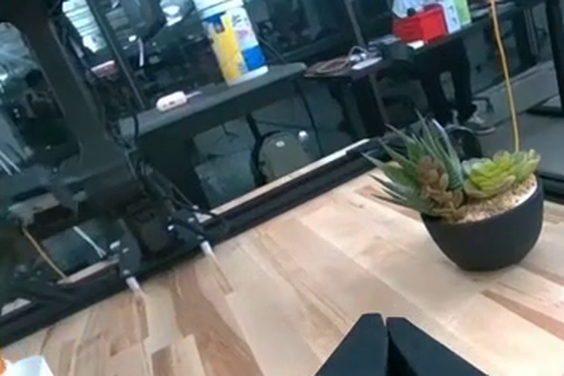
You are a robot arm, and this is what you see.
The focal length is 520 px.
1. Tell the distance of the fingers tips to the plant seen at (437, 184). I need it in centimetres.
approx 31.5 centimetres
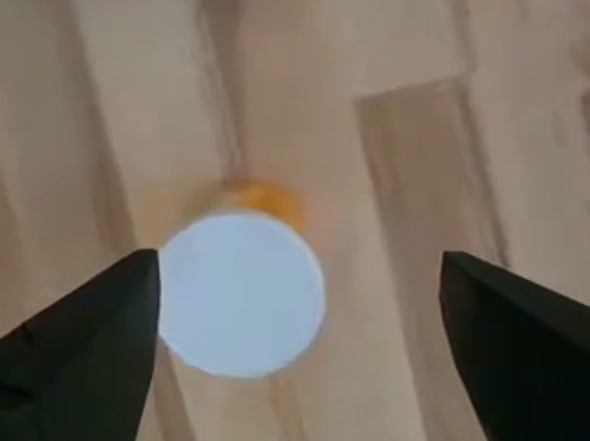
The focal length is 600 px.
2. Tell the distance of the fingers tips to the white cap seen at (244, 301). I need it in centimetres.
approx 4.3 centimetres
